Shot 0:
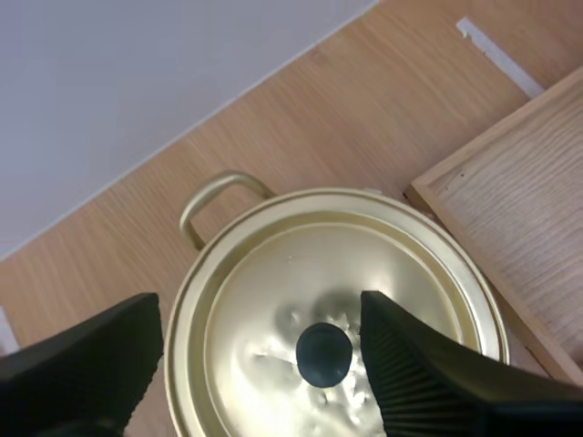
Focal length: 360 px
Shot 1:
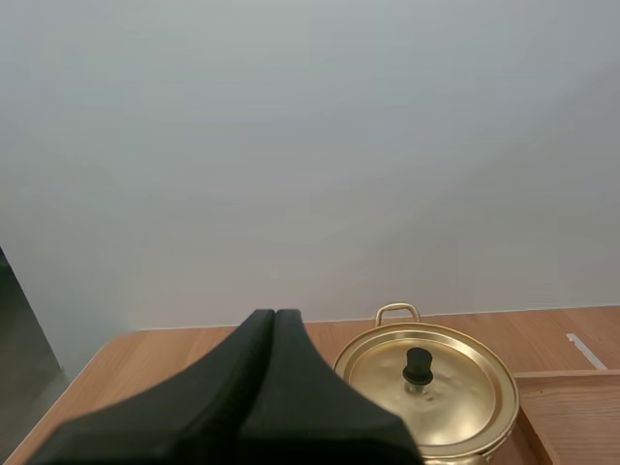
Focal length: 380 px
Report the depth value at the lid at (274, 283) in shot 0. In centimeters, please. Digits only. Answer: 18.9
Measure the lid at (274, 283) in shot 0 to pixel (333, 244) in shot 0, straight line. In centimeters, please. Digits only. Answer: 3.8
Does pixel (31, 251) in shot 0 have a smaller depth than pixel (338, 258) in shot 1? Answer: yes
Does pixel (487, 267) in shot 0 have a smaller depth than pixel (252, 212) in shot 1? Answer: yes
